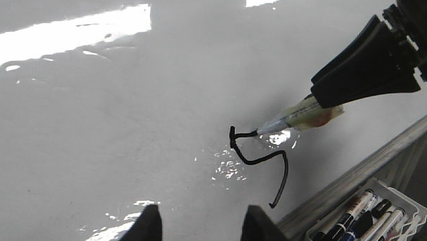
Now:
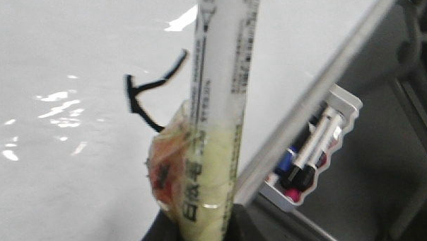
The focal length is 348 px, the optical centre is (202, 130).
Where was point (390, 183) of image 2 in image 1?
out of view
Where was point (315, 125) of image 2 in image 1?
[378, 219]
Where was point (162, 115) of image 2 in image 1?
[249, 151]
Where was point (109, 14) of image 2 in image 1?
[227, 90]
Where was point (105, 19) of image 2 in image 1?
[224, 92]
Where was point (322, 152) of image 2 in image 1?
[381, 236]
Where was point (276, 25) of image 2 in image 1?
hidden
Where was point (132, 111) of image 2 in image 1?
[232, 144]
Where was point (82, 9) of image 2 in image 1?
[213, 86]
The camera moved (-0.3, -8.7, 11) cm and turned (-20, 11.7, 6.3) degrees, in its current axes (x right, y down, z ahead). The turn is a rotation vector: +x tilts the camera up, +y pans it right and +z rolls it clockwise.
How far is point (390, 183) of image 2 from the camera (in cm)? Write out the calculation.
Same point in image 1: out of view, so can't triangulate
Depth: about 138.7 cm
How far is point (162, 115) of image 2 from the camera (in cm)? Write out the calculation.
Same point in image 1: (249, 151)
Lens distortion: small
With the camera's turn undone = (249, 151) rotated by (20, -11.7, -6.3) degrees = (173, 25)
Shift in y = 25 - 115 = -90 px
Pixels from centre = 25 - 130 = -105 px
Depth = (focal length * move down - pixels from centre * move ahead) / shift = (348 * (-8.7) - (-105) * 11) / (-90) = (-3027.6 - (-1155)) / (-90) = -1872.6 / (-90) = 20.8 cm
